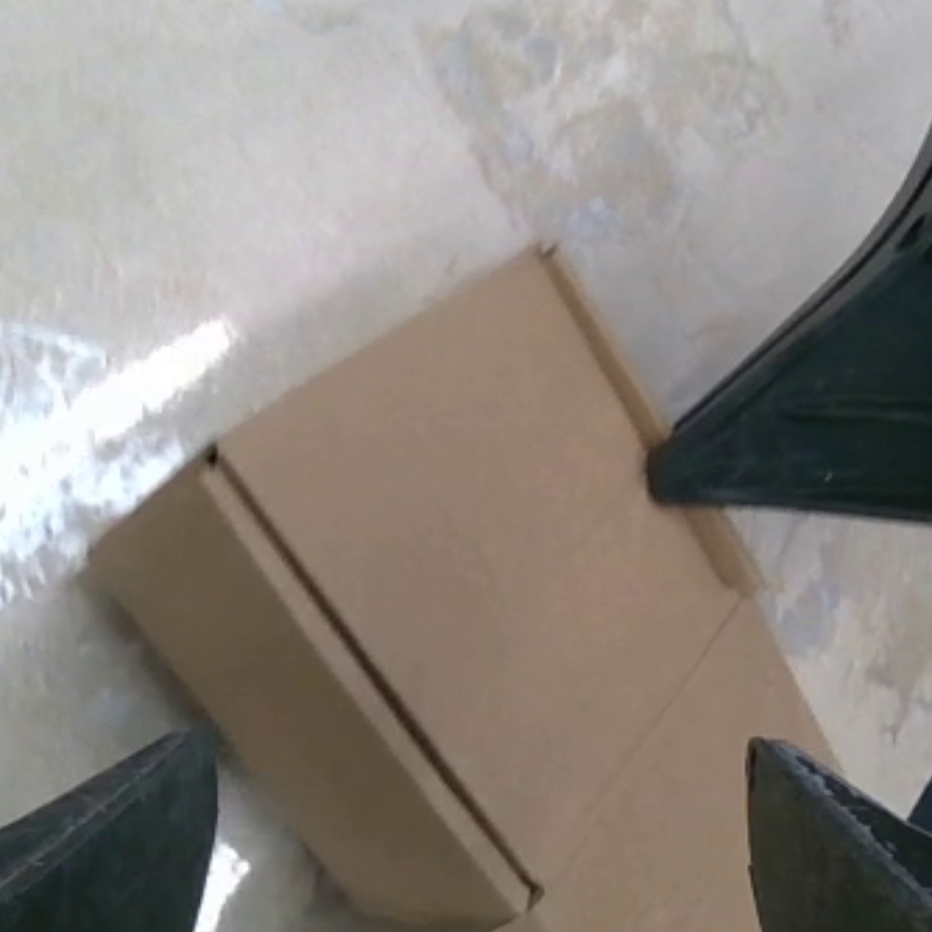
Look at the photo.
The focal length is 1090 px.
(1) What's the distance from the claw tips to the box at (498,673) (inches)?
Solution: I estimate 2.7 inches.
